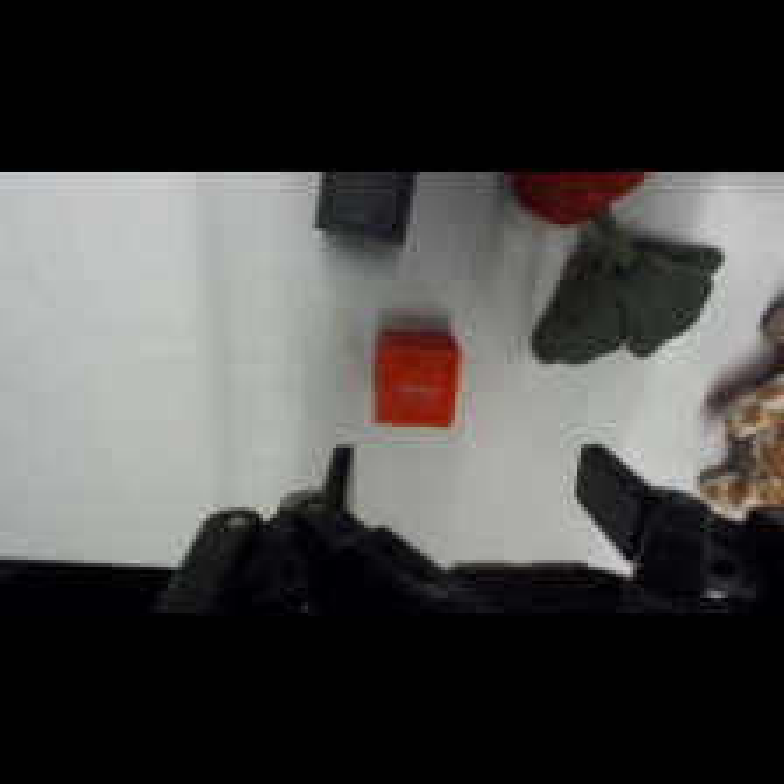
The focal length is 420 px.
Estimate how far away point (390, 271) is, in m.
0.31
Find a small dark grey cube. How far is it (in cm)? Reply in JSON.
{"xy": [365, 204], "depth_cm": 24.9}
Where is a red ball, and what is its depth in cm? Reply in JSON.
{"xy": [575, 190], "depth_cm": 23.0}
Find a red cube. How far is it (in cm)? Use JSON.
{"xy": [418, 376], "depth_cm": 28.1}
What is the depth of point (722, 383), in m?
0.33
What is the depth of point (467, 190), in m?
0.29
